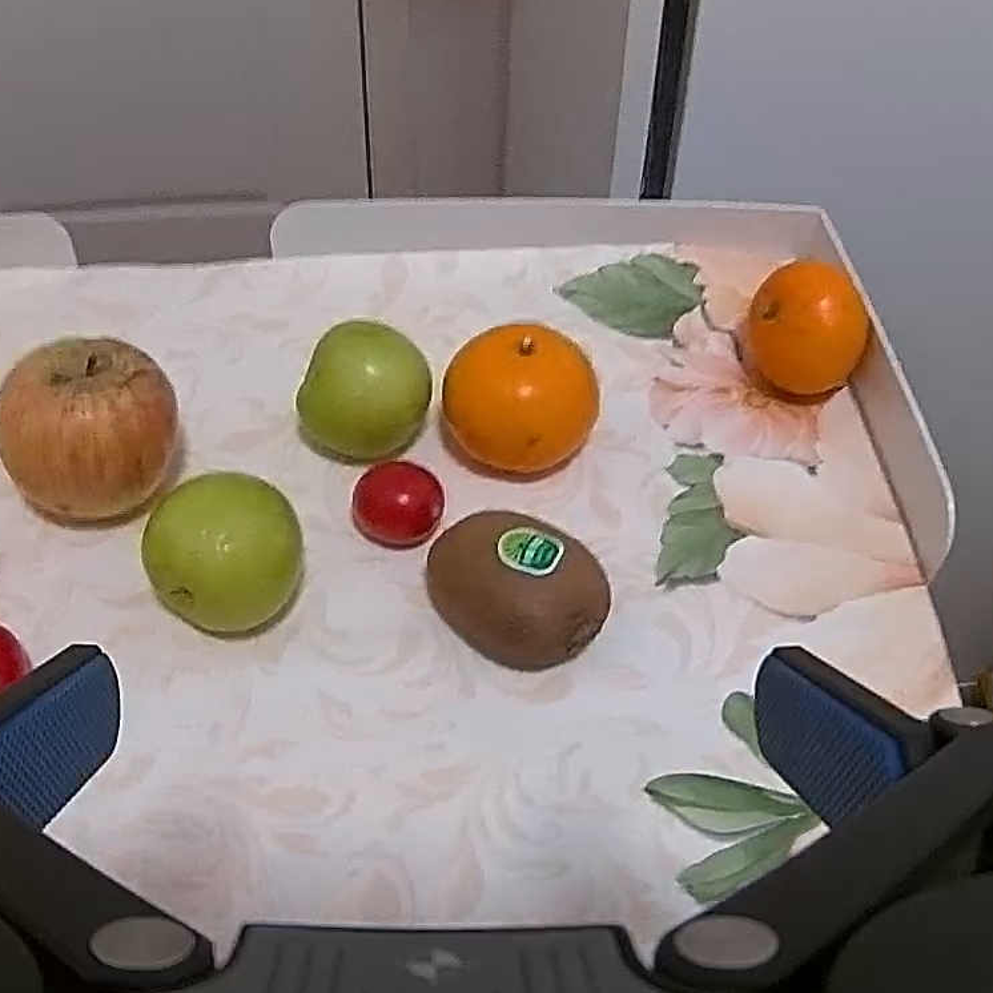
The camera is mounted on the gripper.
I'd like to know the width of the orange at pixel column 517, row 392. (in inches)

About 2.4 in, judging by the image.

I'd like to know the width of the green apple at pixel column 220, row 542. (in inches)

About 2.1 in, judging by the image.

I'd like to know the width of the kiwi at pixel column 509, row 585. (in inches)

About 2.5 in, judging by the image.

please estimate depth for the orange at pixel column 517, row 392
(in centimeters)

The depth is 36.8 cm.

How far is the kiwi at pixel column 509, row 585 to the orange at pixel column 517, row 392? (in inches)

approx 3.2 in

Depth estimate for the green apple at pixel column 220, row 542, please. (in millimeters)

Somewhere near 319 mm.

